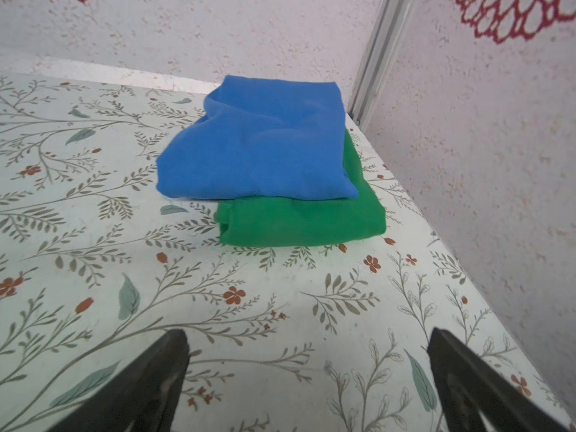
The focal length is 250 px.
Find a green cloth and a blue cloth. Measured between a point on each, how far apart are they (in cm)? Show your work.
Green cloth: at (258, 221), depth ≈ 20.3 cm
Blue cloth: at (265, 144), depth ≈ 19.7 cm
Offset across the image ≈ 5.7 cm
Depth offset = 20.3 − 19.7 = 0.6 cm
Total distance = √(offset across the image² + depth offset²) = √(5.7² + 0.6²) = 5.7 cm
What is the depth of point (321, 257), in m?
0.235
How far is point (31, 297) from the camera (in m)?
0.159
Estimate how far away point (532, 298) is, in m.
0.263
